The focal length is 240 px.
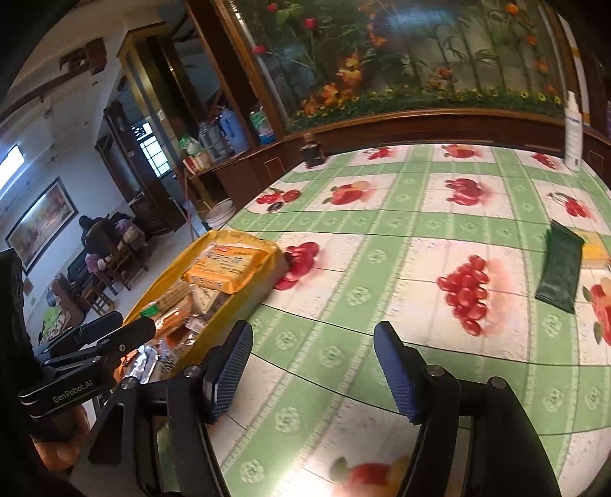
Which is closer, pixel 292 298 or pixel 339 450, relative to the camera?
pixel 339 450

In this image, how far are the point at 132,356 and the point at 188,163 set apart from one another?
198.2 centimetres

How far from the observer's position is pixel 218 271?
251 millimetres

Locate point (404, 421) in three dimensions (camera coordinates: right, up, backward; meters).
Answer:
(0.065, -0.111, -0.128)

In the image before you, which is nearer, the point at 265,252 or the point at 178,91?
the point at 265,252

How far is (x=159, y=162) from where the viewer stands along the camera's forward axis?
13.196 feet

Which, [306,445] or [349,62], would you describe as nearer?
[306,445]

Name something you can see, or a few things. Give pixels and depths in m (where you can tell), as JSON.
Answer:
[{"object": "yellow packet", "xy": [593, 244]}, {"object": "tray", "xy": [267, 263], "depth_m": 0.267}]

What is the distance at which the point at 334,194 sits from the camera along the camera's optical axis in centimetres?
41.8

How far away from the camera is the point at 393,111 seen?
97.0cm

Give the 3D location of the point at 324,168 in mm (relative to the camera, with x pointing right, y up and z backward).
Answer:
(31, 233, -547)

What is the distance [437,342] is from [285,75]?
4.989ft

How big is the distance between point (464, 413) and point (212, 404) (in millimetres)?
89

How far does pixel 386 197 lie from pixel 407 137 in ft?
2.962

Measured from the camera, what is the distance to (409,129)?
0.950 metres

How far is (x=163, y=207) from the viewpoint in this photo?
123.39 inches

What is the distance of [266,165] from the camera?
4.698 ft

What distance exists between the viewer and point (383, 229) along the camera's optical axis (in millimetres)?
292
